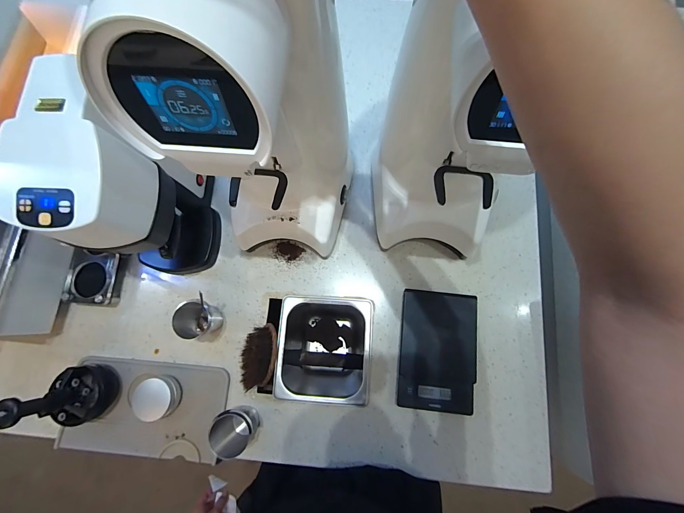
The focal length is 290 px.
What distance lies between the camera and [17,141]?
1.009 feet

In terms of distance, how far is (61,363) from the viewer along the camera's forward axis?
518 millimetres

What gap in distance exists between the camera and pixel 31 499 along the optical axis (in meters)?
1.156

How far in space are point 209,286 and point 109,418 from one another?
0.260 metres

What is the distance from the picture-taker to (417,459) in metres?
0.468

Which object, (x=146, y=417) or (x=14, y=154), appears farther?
(x=146, y=417)

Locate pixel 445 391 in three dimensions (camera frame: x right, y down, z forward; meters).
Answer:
(0.167, 0.217, 0.473)

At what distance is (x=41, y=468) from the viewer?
117.1 cm

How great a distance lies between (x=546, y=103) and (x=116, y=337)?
2.167 feet

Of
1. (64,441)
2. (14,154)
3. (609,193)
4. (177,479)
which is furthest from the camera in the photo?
(177,479)

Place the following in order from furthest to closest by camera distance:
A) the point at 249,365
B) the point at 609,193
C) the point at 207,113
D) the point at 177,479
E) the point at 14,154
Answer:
the point at 177,479 > the point at 249,365 > the point at 14,154 > the point at 207,113 > the point at 609,193

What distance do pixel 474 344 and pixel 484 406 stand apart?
107 mm

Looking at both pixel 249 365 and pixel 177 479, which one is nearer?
pixel 249 365

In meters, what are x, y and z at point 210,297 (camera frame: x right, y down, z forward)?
(-0.238, 0.074, 0.534)

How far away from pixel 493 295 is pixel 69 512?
1.727 m

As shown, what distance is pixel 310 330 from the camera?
64.8cm

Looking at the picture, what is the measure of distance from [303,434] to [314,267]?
0.275 metres

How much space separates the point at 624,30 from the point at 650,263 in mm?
86

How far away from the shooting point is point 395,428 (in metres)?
0.475

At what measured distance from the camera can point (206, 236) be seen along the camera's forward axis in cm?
52.8

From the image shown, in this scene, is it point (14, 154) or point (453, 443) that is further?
point (453, 443)

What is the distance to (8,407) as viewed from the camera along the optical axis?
1.187 ft

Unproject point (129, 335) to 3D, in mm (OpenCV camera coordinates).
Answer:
(-376, 141, 522)
